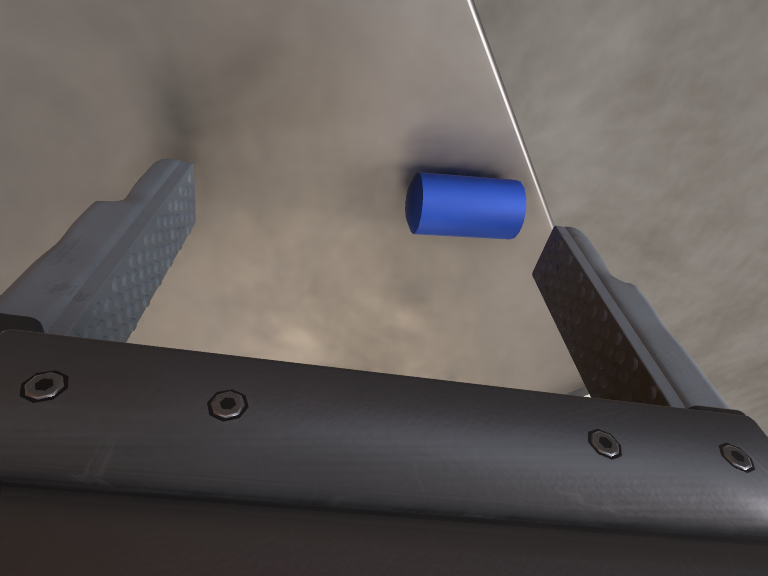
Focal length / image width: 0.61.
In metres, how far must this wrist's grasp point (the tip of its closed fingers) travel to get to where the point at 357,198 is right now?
0.018

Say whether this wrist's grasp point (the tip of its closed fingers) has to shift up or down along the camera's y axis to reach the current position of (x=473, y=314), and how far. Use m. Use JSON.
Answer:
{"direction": "down", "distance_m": 0.032}

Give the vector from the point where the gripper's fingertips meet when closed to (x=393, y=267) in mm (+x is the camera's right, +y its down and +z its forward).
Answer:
(6, 12, 36)

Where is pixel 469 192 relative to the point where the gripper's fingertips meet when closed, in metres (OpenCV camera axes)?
(0.029, -0.009, -0.002)

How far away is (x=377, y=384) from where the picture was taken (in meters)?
0.066

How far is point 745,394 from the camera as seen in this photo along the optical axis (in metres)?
1.918

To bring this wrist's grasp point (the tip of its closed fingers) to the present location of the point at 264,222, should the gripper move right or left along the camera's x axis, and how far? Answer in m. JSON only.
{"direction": "left", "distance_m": 0.040}

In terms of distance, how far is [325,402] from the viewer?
0.062m

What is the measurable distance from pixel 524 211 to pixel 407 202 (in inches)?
1.48

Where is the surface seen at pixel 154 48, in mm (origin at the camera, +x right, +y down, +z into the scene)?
(-60, -63, 126)

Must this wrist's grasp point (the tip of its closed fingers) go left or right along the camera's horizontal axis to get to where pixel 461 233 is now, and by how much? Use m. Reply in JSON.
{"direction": "right", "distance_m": 0.027}

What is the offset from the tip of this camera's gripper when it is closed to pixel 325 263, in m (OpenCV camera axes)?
(-0.020, 0.011, 0.031)

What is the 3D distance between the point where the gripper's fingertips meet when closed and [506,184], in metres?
0.043

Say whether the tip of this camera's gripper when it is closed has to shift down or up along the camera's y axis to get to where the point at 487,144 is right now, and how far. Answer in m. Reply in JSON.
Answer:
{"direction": "up", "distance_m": 0.026}

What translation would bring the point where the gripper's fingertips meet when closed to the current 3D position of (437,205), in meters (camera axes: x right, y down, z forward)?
(0.018, -0.005, -0.004)

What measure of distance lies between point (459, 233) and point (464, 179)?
17 mm

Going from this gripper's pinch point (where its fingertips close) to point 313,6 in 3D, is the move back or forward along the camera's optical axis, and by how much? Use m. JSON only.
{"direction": "back", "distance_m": 0.028}

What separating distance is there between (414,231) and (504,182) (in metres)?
0.033

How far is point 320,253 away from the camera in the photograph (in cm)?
17.9

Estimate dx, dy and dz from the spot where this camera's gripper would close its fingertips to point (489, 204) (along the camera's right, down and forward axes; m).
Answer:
(0.035, -0.006, -0.001)
